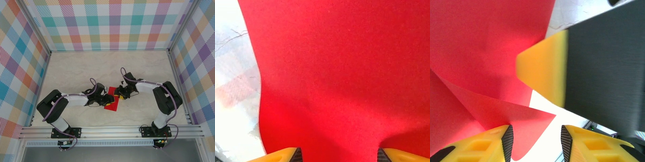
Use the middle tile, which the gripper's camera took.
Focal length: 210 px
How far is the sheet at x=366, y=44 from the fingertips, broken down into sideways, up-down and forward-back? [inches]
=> right: 0.3 / up: 2.1 / back: 0.1
